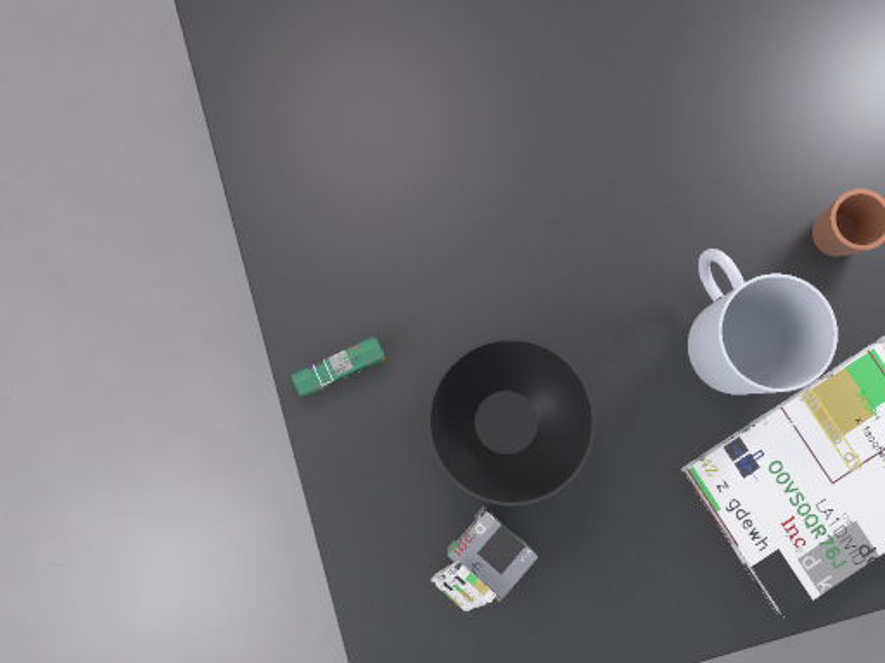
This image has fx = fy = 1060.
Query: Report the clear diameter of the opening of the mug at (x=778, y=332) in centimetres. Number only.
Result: 8.9
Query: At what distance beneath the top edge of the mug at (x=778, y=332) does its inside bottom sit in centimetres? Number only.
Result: 11.7
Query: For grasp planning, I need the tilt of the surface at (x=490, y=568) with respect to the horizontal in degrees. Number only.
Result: 0
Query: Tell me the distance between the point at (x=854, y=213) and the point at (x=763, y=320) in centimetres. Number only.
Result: 12.6
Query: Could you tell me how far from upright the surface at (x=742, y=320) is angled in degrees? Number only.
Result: 90
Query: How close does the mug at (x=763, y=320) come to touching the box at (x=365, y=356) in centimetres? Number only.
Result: 27.1
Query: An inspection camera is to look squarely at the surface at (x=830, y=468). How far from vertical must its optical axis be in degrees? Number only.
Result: 0
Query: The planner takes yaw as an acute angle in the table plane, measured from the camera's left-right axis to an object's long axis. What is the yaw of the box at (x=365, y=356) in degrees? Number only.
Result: 25
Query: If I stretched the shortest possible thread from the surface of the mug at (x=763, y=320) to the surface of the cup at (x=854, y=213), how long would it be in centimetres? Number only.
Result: 6.8
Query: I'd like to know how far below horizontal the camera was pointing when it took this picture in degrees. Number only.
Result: 84
